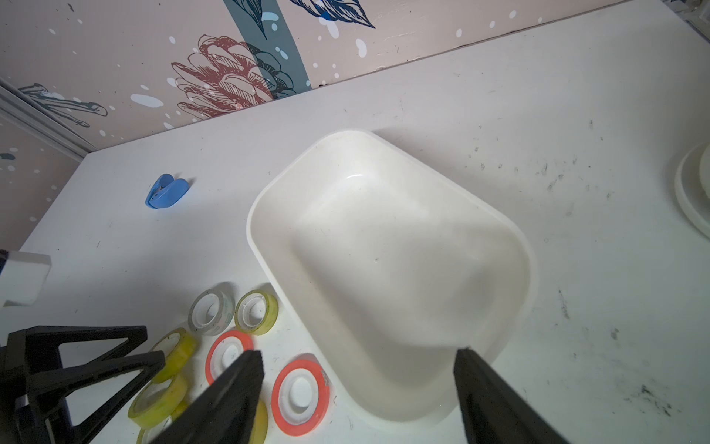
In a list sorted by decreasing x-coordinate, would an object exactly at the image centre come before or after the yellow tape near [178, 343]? before
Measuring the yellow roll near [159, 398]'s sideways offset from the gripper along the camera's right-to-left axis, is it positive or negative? positive
